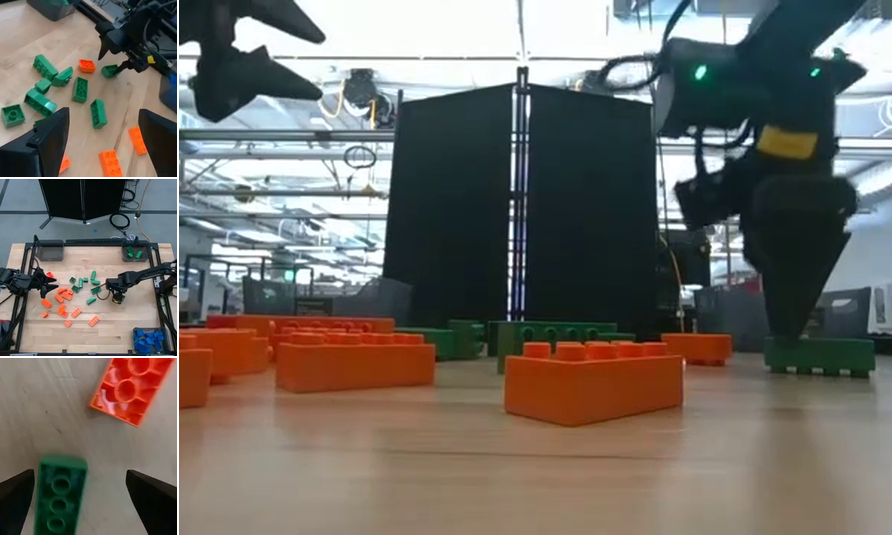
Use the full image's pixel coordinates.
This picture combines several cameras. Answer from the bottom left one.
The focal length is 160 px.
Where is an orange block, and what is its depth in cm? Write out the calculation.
Pixel: (130, 388)
Opposite edges: (107, 369), (155, 393)
Apparent size = √((155 − 107)² + (393 − 369)²) = 54 px
Physical size ≈ 2.9 cm
Depth = focal length × physical size ÷ apparent size = 160 × 2.9 ÷ 54 = 8.6 cm
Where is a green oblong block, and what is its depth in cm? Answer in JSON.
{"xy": [59, 493], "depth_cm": 9.8}
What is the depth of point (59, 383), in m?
0.107
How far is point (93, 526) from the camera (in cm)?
13.4
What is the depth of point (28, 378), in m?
0.107
